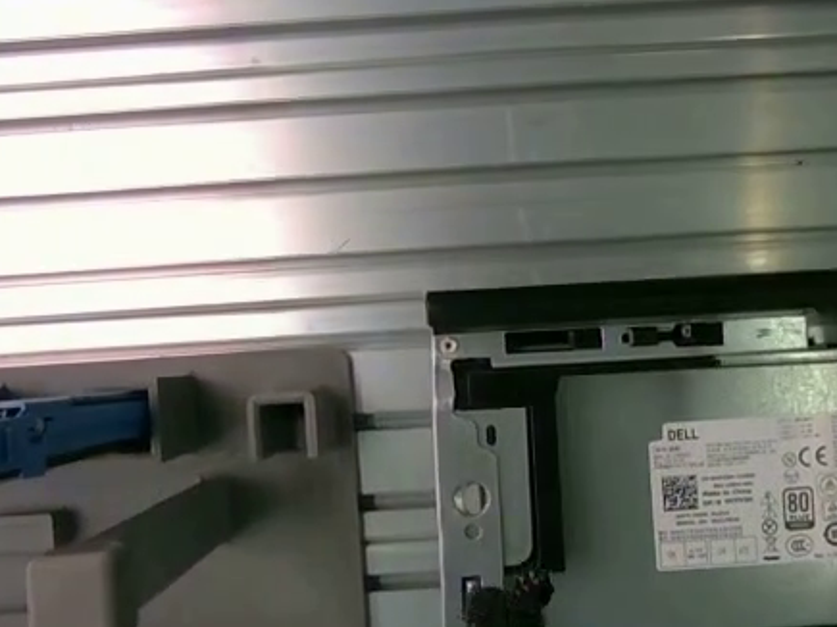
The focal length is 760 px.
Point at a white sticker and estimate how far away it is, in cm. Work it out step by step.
Pixel: (816, 487)
Edges: (780, 418), (790, 560)
Span in the image = sqrt((790 - 780)**2 + (560 - 418)**2) = 142 px
Actual span ~ 4.1 cm
Distance = focal length * actual span / span in the image = 760 * 4.1 / 142 = 21.9 cm
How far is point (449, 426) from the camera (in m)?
0.205
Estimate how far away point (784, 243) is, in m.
0.377
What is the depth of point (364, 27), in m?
0.380
